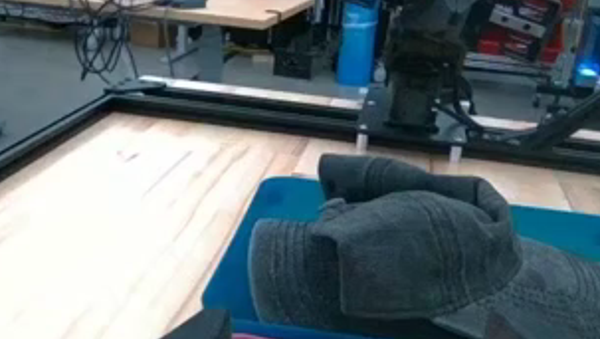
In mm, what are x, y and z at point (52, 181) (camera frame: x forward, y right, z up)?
(648, -249, -13)

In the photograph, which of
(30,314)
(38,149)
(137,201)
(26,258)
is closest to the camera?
(30,314)

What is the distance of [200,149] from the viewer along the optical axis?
76.4 centimetres

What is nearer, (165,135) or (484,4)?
(484,4)

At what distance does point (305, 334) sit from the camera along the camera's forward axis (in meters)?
0.36

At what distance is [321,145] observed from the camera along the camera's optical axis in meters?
0.81

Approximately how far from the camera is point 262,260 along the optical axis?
0.39 meters

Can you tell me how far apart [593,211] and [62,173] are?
0.56 m

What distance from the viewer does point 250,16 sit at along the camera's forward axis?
2.02 m

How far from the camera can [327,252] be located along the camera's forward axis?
0.38 metres

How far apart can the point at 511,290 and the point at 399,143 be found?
0.47 metres

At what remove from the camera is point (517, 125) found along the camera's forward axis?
0.88 meters

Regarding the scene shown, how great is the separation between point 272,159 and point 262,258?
36.5 cm

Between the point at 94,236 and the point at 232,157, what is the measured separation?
0.781 feet

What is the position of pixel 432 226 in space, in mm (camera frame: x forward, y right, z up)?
(357, 74, -32)

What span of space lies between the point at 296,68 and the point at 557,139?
7.357 ft

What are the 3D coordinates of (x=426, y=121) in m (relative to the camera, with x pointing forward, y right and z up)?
(0.782, 0.153, 0.056)

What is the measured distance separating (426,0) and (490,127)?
35.2 cm

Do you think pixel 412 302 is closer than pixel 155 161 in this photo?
Yes

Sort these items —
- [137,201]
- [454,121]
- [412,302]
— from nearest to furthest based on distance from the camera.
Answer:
[412,302], [137,201], [454,121]

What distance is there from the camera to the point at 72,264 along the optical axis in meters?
0.50

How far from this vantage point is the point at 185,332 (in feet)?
0.30
